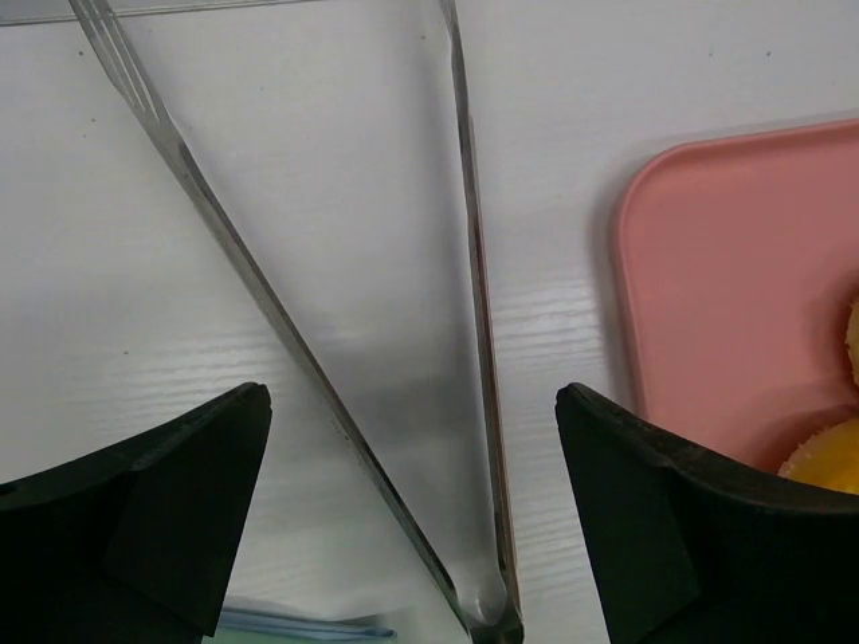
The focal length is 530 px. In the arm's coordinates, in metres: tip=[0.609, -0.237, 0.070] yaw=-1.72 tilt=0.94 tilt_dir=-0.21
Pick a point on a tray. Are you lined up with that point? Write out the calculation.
Tray: pixel (712, 269)
Where the gripper would land if it went straight down: (406, 379)
Error right in the picture ≈ 0.119 m
Error up in the picture ≈ 0.042 m
Picture right, in the arm's axes = (cos(yaw), sin(yaw)) = (cos(-1.72), sin(-1.72)) = (-0.149, -0.989)
Picture up, in the arm's axes = (-sin(yaw), cos(yaw)) = (0.989, -0.149)
Move = error right × picture right + error up × picture up = 0.119 × (-0.149, -0.989) + 0.042 × (0.989, -0.149) = (0.024, -0.124) m
Goal = tip + move = (0.609, -0.237) + (0.024, -0.124) = (0.633, -0.361) m
Length of the move = √(0.024² + (-0.124)²) = 0.126 m
Lined up (within 0.02 m)? 0.126 ≥ 0.02, so no
